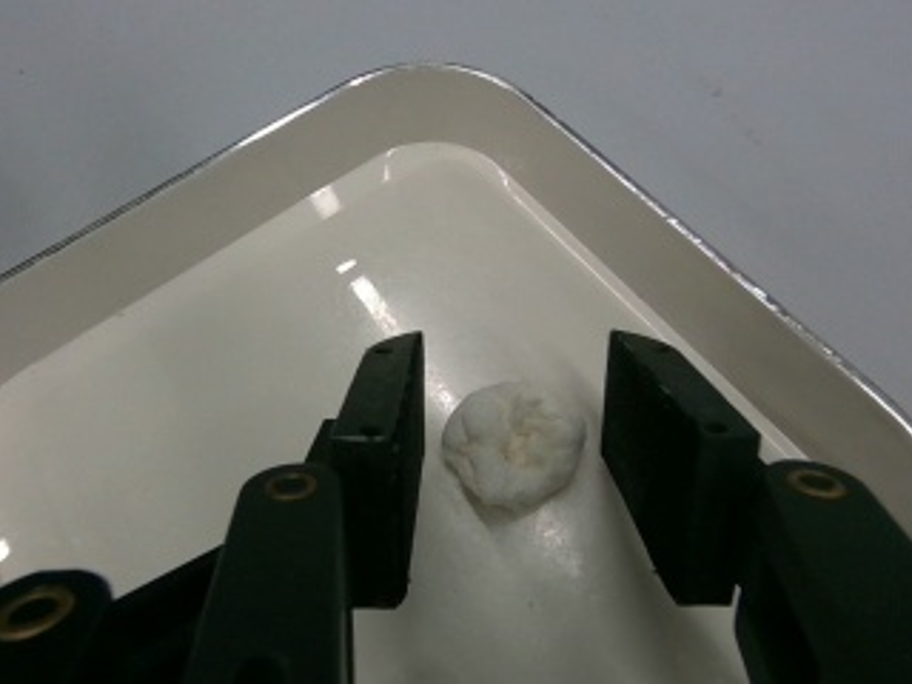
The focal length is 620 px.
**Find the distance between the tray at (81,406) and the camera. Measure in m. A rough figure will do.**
0.13

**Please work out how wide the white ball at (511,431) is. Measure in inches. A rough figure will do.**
1

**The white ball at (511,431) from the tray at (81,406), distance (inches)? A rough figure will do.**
4

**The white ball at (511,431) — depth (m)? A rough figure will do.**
0.11

